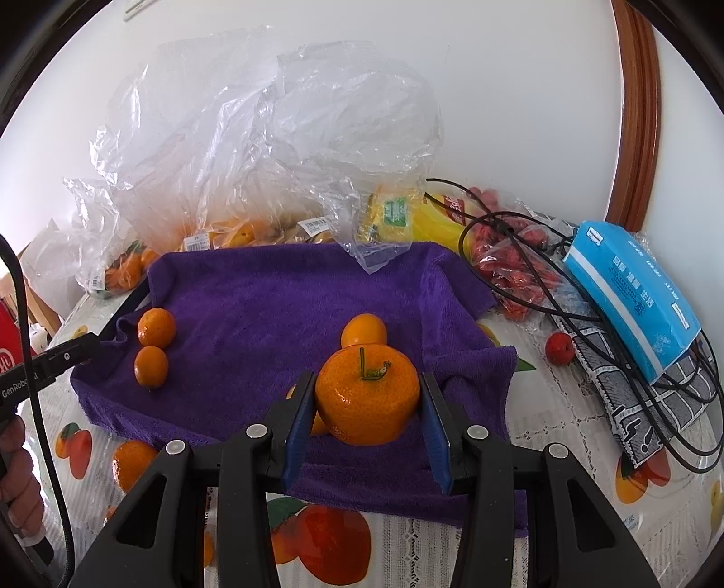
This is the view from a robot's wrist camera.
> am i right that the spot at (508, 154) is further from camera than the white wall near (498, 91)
yes
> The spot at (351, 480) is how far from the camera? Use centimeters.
approximately 10.9cm
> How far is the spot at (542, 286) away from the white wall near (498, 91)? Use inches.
approximately 11.0in
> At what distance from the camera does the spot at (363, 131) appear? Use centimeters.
approximately 18.4cm
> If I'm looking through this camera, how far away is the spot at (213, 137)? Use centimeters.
approximately 18.3cm
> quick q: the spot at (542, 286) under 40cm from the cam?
yes
